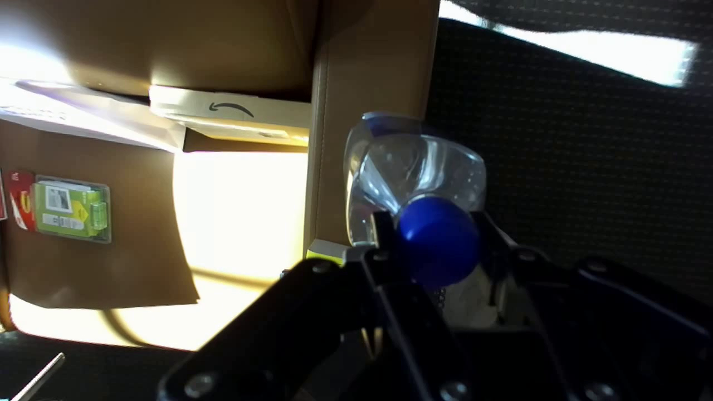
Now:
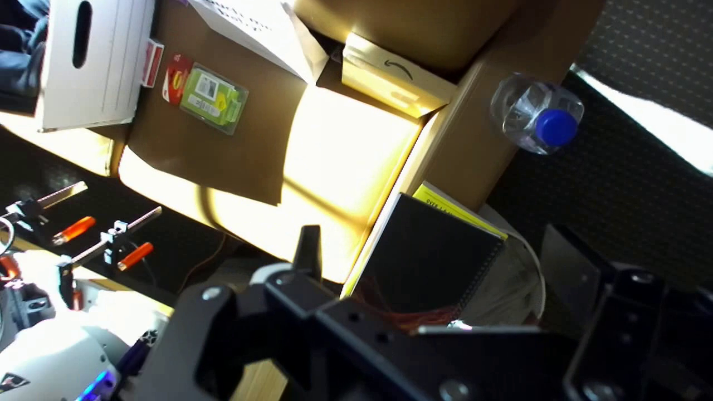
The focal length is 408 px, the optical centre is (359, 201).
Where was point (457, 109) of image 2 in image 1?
[316, 136]
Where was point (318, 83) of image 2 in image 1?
[186, 147]
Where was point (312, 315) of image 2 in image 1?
on the gripper
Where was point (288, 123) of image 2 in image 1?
[170, 205]
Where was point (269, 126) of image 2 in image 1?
[149, 216]
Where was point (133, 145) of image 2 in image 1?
[15, 290]
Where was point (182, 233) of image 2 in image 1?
hidden
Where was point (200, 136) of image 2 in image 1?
[77, 256]
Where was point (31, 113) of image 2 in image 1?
out of view
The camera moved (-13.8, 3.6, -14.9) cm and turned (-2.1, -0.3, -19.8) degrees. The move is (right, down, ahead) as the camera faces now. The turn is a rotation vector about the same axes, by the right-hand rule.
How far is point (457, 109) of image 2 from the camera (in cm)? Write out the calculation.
Match in image 1: (316, 136)
Lens distortion: small
Corrected for the turn = (316, 136) rotated by (2.1, 0.3, 19.8) degrees = (345, 110)
Disparity in x = 345 - 457 = -112 px
Pixels from centre = 345 - 359 = -14 px
Depth = (focal length · move right - pixels from centre · move ahead) / disparity = (408 · (-13.8) - (-14) · (-14.9)) / (-112) = (-5630.4 - 208.6) / (-112) = -5839 / (-112) = 52.1 cm
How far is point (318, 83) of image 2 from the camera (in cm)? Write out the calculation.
Match in image 1: (186, 147)
Lens distortion: small
Corrected for the turn = (186, 147) rotated by (2.1, 0.3, 19.8) degrees = (218, 77)
Disparity in x = 218 - 318 = -100 px
Pixels from centre = 218 - 359 = -141 px
Depth = (focal length · move right - pixels from centre · move ahead) / disparity = (408 · (-13.8) - (-141) · (-14.9)) / (-100) = (-5630.4 - 2100.9) / (-100) = -7731.3 / (-100) = 77.3 cm
